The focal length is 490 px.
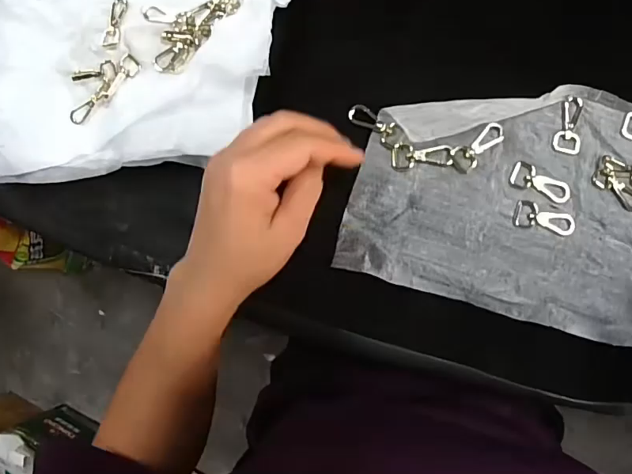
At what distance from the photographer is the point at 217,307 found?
11.70 inches

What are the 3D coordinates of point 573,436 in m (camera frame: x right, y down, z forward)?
(0.626, 0.523, 1.024)

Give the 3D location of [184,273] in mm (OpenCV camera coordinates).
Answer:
(-84, 24, 303)

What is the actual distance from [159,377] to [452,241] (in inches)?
9.17

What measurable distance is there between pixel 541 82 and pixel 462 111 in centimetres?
16.0

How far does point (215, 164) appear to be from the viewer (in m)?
0.287

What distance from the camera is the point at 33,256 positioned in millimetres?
994

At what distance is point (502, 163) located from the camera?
13.81 inches

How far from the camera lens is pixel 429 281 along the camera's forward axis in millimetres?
353

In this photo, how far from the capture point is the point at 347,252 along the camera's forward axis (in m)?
0.366

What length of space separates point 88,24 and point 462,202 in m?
0.363

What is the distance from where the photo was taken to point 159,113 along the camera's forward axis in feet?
1.194

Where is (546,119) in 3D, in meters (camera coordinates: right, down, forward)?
(0.181, -0.091, 0.345)

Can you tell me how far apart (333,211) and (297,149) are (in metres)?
0.097

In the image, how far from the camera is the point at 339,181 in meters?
0.372

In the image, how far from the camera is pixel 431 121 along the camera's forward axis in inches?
13.24
